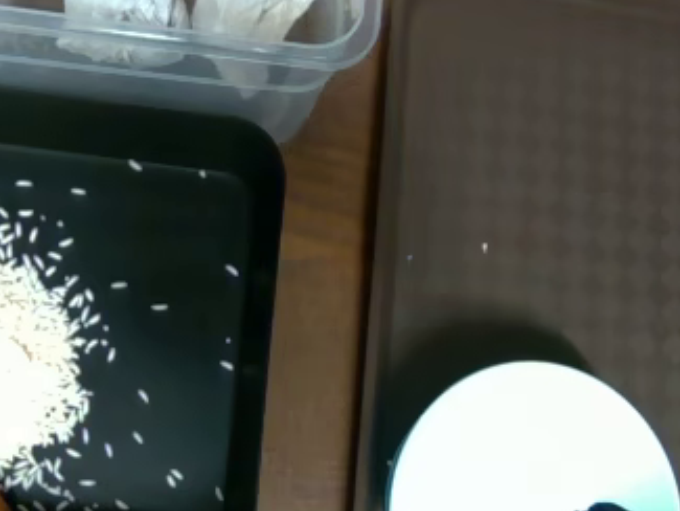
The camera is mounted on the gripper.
Q: How far apart, point to point, are the point at (388,61) and the point at (563,187)? (in inches) Digits only.
A: 4.3
Q: How much farther than the point at (237,53) is the point at (208,189) from the camera? (in inches) Digits only.
A: 3.1
Q: Distance of the point at (354,493) from the lens? (in inches) Digits only.
A: 11.7
Q: Let me know the depth of the point at (499,218). (in inches) Digits only.
A: 13.6
